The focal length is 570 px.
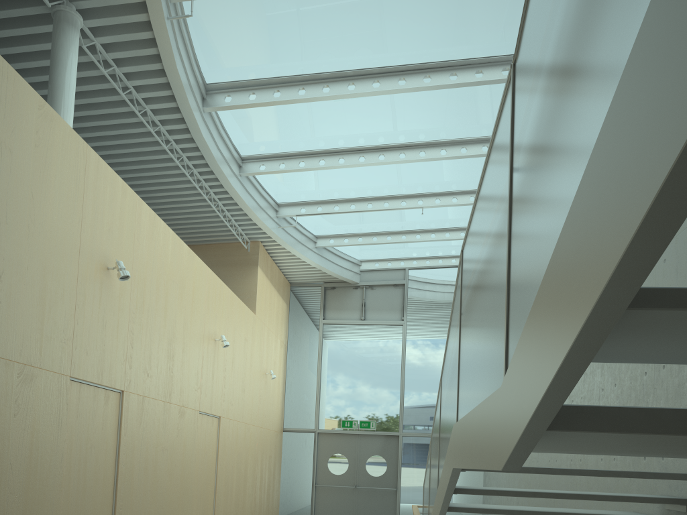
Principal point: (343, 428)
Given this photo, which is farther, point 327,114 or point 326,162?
point 326,162

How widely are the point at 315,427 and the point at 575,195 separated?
12.5 metres

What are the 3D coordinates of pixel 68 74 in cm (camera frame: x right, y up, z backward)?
(-236, 303, -489)

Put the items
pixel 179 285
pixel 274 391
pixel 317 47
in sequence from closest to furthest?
pixel 317 47 → pixel 179 285 → pixel 274 391

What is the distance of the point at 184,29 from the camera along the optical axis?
5.86 meters

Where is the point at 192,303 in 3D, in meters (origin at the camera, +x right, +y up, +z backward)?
(-2.01, 1.65, -7.57)

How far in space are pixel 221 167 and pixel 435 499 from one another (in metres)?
5.66

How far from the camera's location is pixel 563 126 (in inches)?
44.5

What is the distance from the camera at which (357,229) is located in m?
11.6

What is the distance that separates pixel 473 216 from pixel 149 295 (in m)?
4.58

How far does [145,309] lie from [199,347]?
1.67m

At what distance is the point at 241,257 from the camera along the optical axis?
10848mm

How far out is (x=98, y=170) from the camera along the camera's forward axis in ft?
17.1

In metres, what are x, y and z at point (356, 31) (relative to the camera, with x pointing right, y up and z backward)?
(0.14, 4.23, -6.07)

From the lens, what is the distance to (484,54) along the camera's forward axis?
6.50m

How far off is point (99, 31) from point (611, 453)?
5873 millimetres

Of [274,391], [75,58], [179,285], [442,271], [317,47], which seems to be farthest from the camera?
[442,271]

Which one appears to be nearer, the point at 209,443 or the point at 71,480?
the point at 71,480

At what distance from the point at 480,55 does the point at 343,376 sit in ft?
25.5

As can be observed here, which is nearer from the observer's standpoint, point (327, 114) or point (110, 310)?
point (110, 310)

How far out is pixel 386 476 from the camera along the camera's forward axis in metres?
13.3

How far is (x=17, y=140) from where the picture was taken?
413 cm

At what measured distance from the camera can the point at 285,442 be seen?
13542 millimetres
